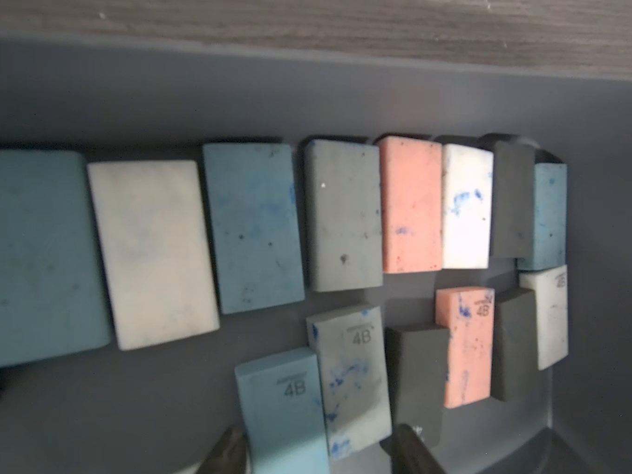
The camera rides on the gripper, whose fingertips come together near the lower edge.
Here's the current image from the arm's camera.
In this image, the storage box at (613, 338) sits on the gripper's right.
The storage box at (613, 338) lies ahead of the gripper tips, along the gripper axis, by 53 millimetres.
